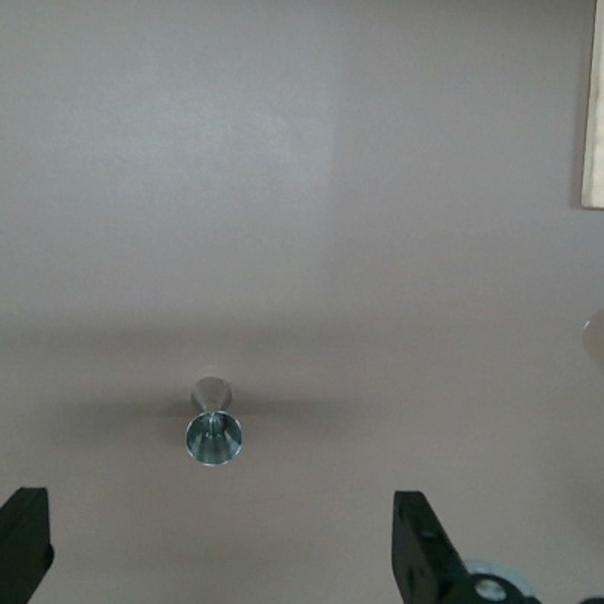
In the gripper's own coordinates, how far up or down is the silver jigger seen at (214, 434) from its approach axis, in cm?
It's 10.6 centimeters down in the gripper's frame.
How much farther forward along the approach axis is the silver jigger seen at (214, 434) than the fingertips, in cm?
Close to 34.5 centimeters.
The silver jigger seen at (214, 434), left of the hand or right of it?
I'm going with left.
